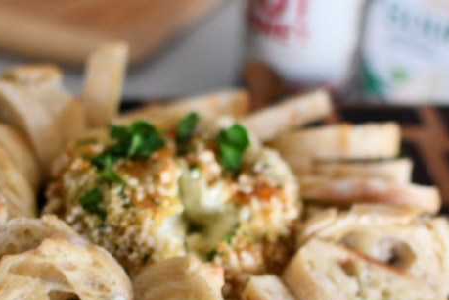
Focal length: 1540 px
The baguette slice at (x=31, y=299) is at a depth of 24.2 in.
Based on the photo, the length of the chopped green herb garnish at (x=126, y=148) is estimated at 1.3 in.
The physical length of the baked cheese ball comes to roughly 4.2 in.
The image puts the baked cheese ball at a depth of 26.9 in.
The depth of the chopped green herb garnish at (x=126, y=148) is 27.2 in.
